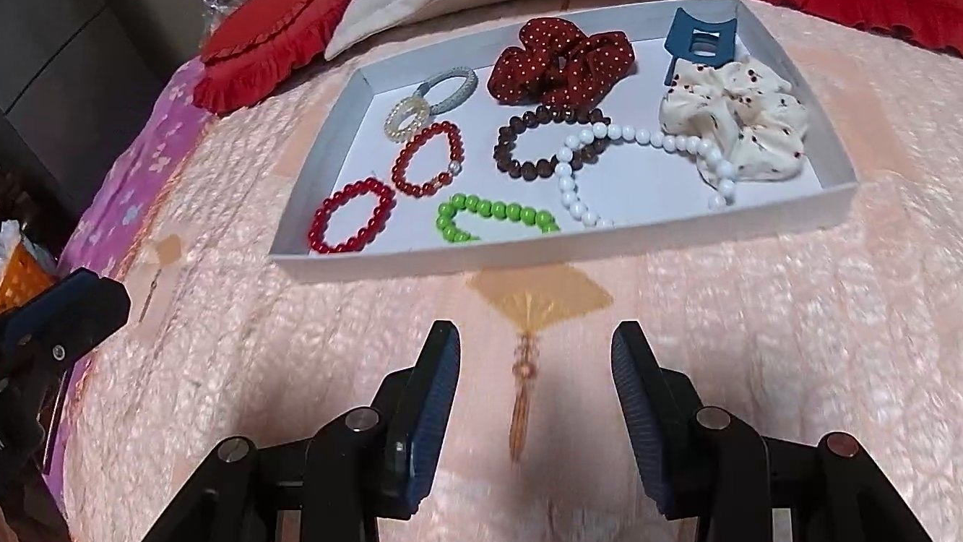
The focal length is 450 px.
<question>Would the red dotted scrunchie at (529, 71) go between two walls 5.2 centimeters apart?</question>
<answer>no</answer>
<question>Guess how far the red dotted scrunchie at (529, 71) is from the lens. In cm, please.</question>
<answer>It's roughly 28.7 centimeters from the lens.</answer>
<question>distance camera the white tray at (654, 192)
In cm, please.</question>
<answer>It's about 24.0 centimeters away.</answer>
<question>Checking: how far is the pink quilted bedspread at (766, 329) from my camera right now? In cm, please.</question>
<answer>Looks like 17.9 centimeters.</answer>
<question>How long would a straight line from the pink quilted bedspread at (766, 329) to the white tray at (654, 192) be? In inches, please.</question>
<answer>Roughly 3.9 inches in a straight line.</answer>
